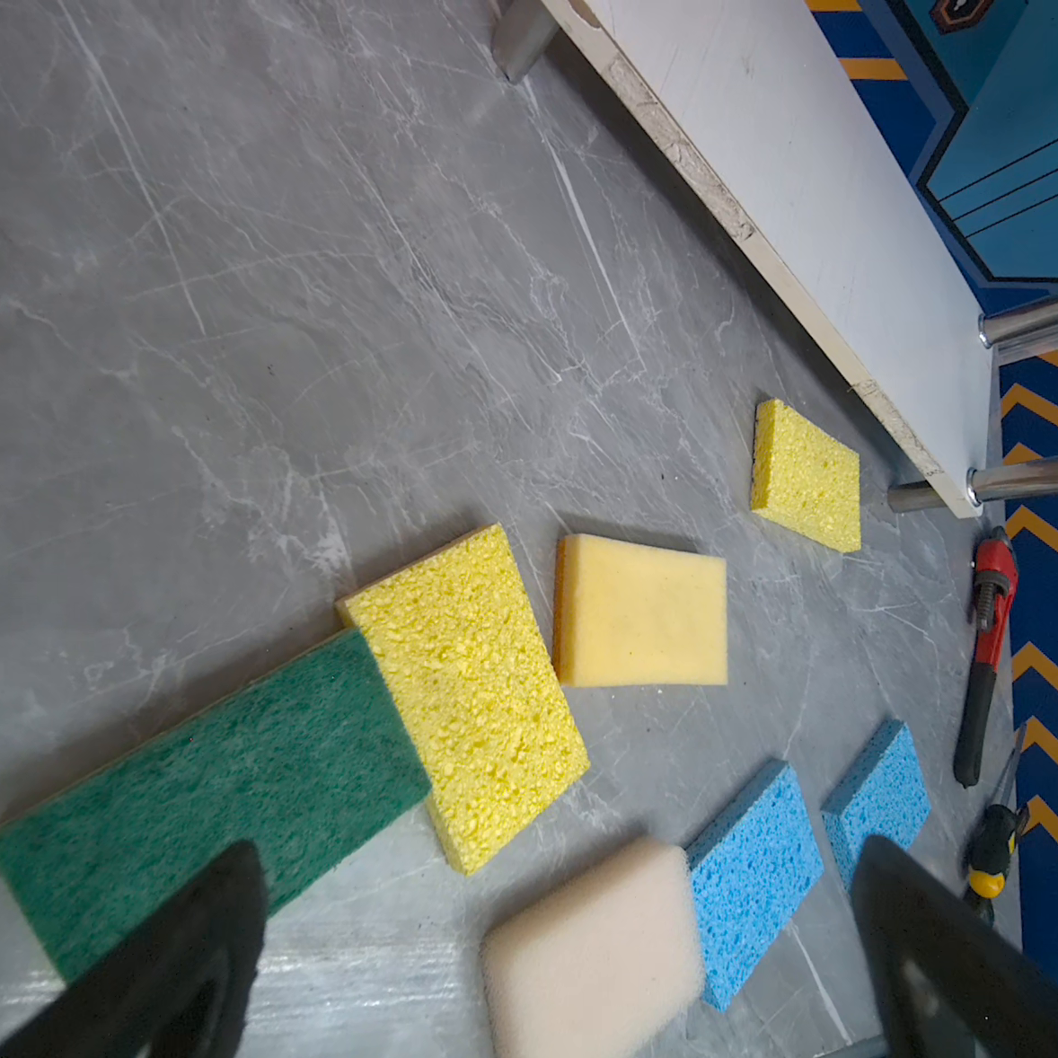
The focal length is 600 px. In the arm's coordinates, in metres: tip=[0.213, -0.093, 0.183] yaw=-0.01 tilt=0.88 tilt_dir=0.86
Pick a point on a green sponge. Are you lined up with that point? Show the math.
Green sponge: pixel (207, 793)
Where the gripper would land if lowered straight down: (300, 744)
Error right in the picture ~ -0.028 m
Error up in the picture ~ -0.011 m
Picture right, in the arm's axes = (cos(yaw), sin(yaw)) = (cos(-0.01), sin(-0.01)) = (1.000, -0.010)
Picture up, in the arm's axes = (-sin(yaw), cos(yaw)) = (0.010, 1.000)
Move = error right * picture right + error up * picture up = -0.028 * (1.000, -0.010) + (-0.011) * (0.010, 1.000) = (-0.028, -0.011) m
Target = tip + move = (0.213, -0.093) + (-0.028, -0.011) = (0.185, -0.104) m
Length of the move = sqrt((-0.028)**2 + (-0.011)**2) = 0.030 m
Lined up (within 0.02 m)? 0.030 >= 0.02, so no
